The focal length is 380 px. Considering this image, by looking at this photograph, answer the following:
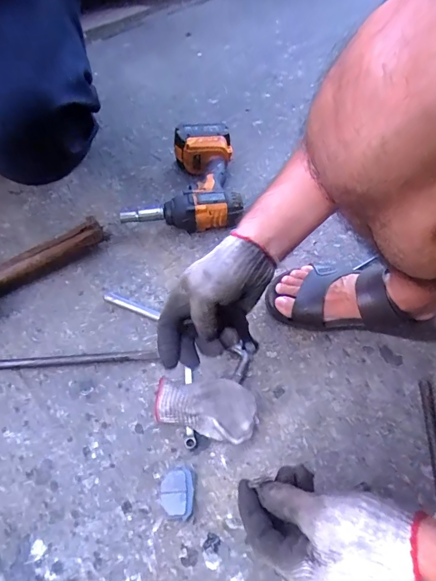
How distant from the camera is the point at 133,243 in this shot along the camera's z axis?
26.20 inches

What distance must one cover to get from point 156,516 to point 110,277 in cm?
35.2

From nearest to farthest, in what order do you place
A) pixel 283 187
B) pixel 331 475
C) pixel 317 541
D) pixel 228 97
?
pixel 317 541
pixel 283 187
pixel 331 475
pixel 228 97

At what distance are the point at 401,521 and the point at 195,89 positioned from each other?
104.0cm

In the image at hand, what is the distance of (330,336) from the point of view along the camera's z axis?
0.555 meters

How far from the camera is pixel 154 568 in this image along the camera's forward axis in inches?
15.02

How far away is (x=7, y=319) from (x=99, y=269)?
153 millimetres

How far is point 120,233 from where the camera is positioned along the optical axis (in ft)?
2.244

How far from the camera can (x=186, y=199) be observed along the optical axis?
647 mm

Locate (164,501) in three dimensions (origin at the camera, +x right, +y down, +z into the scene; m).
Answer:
(-0.058, 0.229, 0.407)

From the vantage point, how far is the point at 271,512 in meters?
0.317

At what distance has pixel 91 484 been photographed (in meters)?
0.425

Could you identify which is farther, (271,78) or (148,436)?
(271,78)

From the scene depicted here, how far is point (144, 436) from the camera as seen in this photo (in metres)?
0.457

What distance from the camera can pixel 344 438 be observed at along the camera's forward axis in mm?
467

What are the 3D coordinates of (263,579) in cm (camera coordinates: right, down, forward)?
(4.6, 29.3, 38.1)

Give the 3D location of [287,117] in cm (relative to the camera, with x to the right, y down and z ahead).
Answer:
(17.8, -44.3, 96.0)

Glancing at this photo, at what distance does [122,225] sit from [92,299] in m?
0.164

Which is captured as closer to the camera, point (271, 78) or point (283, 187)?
point (283, 187)

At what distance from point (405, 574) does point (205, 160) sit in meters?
0.684

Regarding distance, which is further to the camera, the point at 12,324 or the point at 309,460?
the point at 12,324

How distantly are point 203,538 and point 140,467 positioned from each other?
102 millimetres

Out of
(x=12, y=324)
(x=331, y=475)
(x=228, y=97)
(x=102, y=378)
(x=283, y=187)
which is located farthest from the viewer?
(x=228, y=97)
